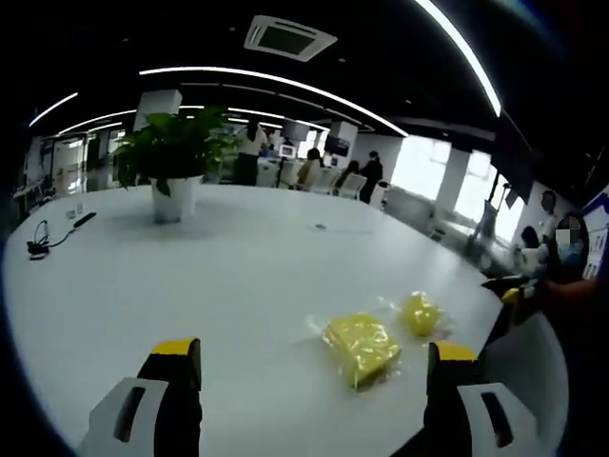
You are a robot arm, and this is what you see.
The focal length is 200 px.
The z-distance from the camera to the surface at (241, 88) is 3.6 m.
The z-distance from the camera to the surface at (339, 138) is 3.5 m.
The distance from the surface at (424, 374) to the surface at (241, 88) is 5.7 m.
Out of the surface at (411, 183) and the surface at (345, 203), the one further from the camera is the surface at (411, 183).
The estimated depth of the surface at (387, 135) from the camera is 5.2 m.
